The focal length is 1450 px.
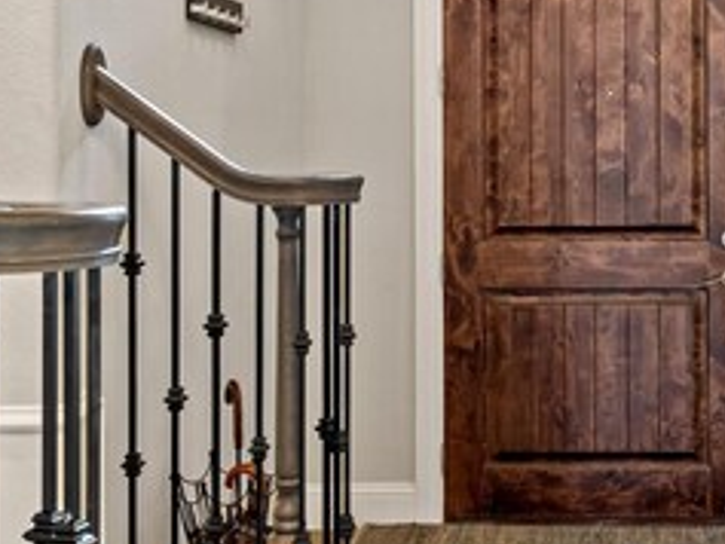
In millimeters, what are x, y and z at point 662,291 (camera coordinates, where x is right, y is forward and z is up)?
(948, 4553, -67)

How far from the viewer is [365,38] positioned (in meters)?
4.66

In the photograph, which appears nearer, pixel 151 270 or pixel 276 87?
pixel 151 270

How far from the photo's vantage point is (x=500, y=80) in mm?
4598

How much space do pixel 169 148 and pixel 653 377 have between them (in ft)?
7.37

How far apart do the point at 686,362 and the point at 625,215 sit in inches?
20.0

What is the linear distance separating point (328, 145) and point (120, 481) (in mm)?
1883

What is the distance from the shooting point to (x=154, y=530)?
328 cm

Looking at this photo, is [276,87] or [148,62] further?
[276,87]

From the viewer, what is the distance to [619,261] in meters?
4.57

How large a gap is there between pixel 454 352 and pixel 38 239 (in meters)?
3.39

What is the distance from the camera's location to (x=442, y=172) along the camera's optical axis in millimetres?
4634

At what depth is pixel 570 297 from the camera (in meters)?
4.61

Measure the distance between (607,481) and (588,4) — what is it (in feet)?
4.99

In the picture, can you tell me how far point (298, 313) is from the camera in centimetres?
265

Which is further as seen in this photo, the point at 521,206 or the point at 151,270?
the point at 521,206

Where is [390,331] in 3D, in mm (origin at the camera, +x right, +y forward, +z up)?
(93, 4720, -189)

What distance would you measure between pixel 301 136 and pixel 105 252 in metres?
3.27

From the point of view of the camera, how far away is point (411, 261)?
4681 mm

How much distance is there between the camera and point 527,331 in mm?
4634

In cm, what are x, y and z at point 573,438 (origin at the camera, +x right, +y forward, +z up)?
(67, 464, -53)
